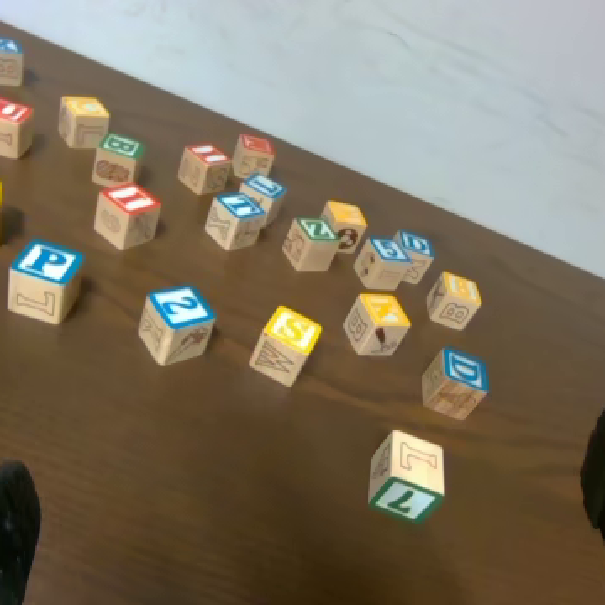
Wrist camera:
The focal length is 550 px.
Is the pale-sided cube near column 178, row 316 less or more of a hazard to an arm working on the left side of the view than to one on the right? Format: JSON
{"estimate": "more"}
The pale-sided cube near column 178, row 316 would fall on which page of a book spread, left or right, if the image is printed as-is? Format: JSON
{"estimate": "left"}
